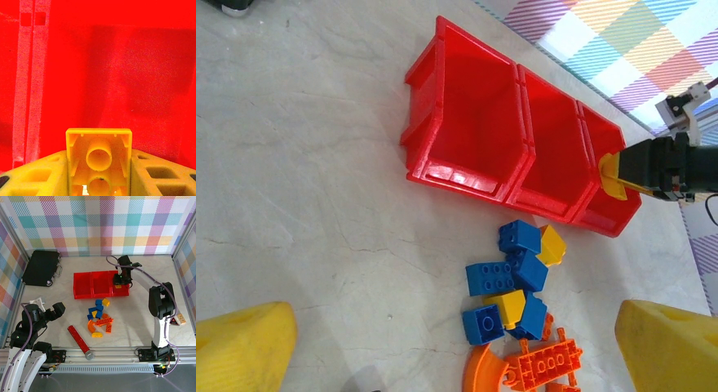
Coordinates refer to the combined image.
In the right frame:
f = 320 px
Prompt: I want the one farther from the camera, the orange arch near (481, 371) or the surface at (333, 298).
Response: orange arch near (481, 371)

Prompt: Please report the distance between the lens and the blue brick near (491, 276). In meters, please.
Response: 0.339

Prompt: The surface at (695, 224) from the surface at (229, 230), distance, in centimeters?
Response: 96.2

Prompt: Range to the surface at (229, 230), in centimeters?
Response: 23.5

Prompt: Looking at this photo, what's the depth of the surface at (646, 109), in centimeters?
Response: 82.7

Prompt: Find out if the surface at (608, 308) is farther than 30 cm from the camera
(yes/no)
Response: yes

